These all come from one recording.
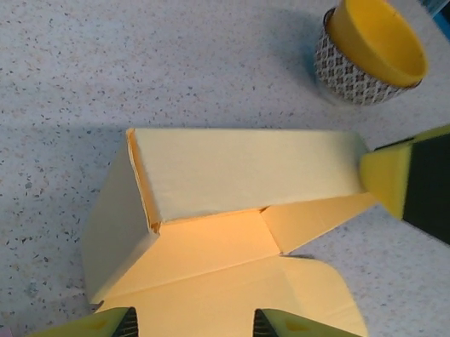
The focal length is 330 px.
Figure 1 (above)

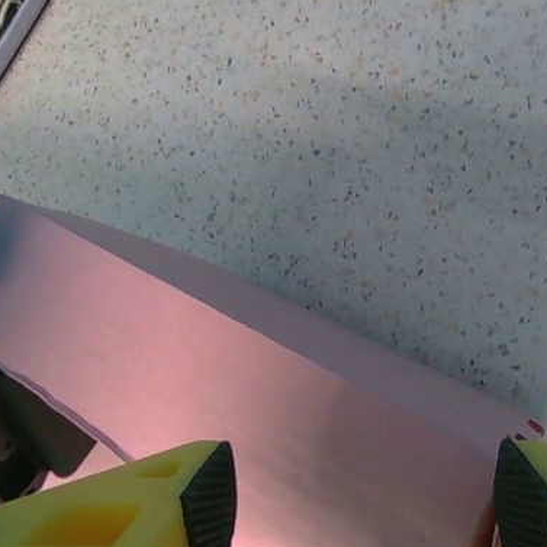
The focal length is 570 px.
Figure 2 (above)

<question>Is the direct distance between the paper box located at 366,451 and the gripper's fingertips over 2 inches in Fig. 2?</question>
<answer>no</answer>
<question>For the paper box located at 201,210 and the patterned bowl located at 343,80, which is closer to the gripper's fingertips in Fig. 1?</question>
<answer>the paper box</answer>
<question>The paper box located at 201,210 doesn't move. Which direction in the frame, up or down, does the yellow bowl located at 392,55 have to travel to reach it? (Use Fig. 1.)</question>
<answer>down</answer>
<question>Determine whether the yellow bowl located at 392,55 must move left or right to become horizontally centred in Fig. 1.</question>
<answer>left</answer>
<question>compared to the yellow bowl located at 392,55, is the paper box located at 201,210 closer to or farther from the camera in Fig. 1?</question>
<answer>closer</answer>
